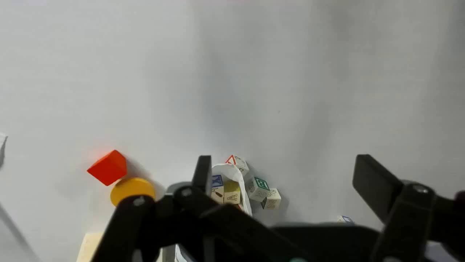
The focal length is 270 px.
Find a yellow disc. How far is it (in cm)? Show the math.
Position in the image: (131, 186)
Opposite edges: (110, 194), (152, 186)
Size in the image = √((152 - 110)² + (194 - 186)²) = 43 px
Actual size ≈ 6.8 cm
Distance from the camera = focal length × actual size / size in the image = 270 × 6.8 / 43 = 42.7 cm
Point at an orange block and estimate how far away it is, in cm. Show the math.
Position in the image: (107, 169)
Opposite edges: (102, 158), (116, 180)
Size in the image = √((116 - 102)² + (180 - 158)²) = 26 px
Actual size ≈ 4.1 cm
Distance from the camera = focal length × actual size / size in the image = 270 × 4.1 / 26 = 42.6 cm
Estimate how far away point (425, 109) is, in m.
0.504
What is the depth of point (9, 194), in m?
0.423
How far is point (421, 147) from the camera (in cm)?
55.4
